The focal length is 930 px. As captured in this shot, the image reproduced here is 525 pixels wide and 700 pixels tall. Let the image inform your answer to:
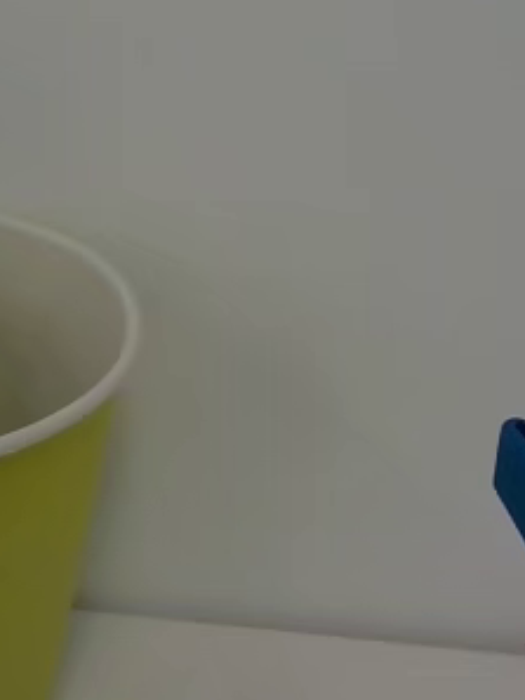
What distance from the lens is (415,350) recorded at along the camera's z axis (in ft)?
1.598

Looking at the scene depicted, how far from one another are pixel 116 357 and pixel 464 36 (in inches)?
8.27

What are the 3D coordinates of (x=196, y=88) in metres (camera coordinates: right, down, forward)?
(-0.029, -0.118, 0.409)

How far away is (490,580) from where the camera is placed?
1.856ft

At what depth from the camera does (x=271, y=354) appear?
0.482 metres

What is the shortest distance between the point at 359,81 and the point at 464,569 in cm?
29.0

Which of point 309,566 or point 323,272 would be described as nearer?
point 323,272

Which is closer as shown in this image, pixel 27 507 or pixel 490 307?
pixel 27 507

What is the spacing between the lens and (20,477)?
0.954 feet

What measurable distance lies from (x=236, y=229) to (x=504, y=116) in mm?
134

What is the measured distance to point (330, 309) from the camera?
47.2 centimetres

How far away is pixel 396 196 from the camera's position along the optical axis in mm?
443

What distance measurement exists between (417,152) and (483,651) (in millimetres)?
307

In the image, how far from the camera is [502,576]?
56.4 cm

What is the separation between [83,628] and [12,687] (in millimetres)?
169

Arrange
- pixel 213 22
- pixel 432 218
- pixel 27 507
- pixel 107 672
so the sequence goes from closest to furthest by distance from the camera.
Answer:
pixel 27 507
pixel 213 22
pixel 432 218
pixel 107 672

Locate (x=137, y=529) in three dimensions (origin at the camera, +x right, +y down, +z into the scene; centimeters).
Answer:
(-7.0, 9.8, 53.3)

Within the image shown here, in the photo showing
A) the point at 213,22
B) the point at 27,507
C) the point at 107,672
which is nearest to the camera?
the point at 27,507

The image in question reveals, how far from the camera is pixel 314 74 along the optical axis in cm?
41.0

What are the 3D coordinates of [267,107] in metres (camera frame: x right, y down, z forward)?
(0.003, -0.111, 0.416)

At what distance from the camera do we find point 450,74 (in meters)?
0.415

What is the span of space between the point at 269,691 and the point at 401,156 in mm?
290
